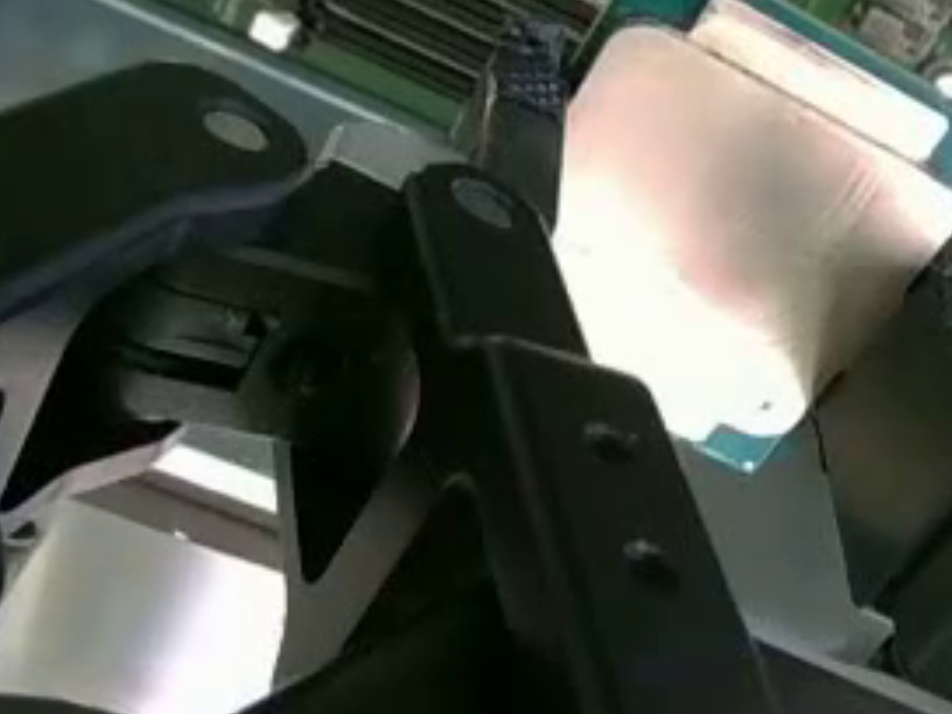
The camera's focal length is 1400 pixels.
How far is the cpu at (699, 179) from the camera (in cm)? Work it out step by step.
Real size ≈ 4.3 cm
Edge pixels: (578, 87), (884, 320)
Size in the image = √((884 - 578)² + (320 - 87)²) = 385 px
Depth = focal length · real size / size in the image = 1400 · 4.3 / 385 = 15.6 cm
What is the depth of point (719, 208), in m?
0.147
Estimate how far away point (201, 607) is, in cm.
40.6
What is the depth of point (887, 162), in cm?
14.6
